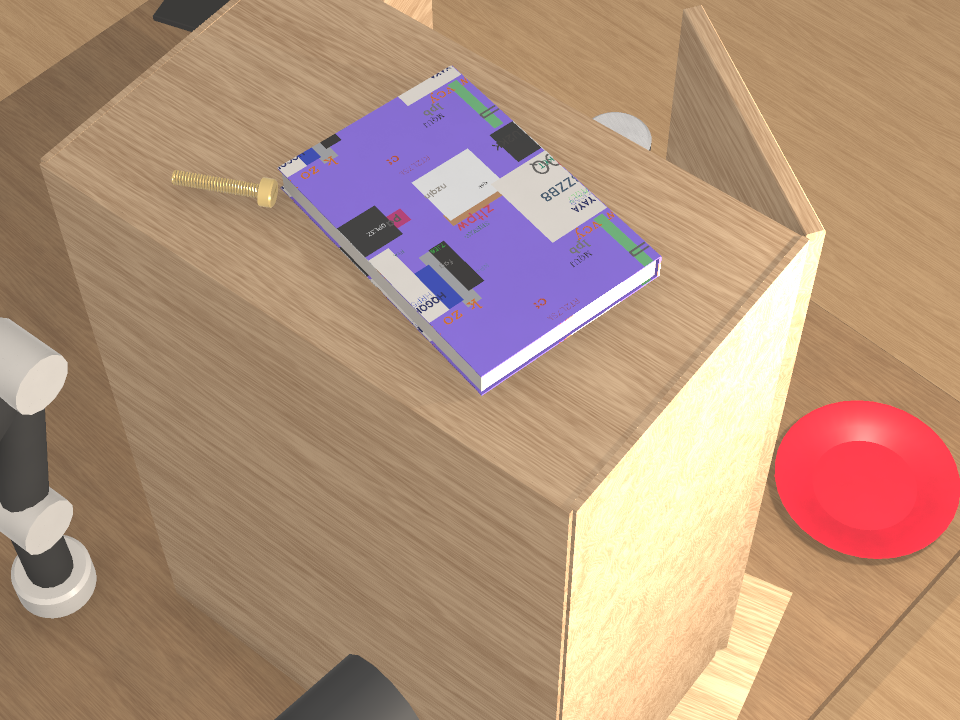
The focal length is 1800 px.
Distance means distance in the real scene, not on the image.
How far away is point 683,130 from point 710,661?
21.69 inches

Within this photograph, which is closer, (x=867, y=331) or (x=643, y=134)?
(x=643, y=134)

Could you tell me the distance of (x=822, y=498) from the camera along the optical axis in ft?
5.74

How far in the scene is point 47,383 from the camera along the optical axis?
4.787 feet

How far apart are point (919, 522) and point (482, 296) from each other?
0.78 metres

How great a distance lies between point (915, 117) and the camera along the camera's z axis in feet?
9.42

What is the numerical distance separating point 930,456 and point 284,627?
66.1 centimetres

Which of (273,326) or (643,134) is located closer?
(273,326)

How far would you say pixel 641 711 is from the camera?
1.51m

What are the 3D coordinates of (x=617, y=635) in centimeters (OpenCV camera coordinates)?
(9.9, 19.8, 128.9)

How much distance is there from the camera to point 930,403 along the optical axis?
1.82 metres

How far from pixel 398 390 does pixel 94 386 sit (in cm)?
82.4

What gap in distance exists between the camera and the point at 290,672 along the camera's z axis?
5.373 feet

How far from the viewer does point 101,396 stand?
1.83 metres

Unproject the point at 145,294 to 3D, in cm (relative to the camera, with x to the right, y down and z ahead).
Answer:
(-22.9, -4.5, 123.1)

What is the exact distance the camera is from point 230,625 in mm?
1659

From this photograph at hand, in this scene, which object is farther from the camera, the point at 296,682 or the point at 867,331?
the point at 867,331
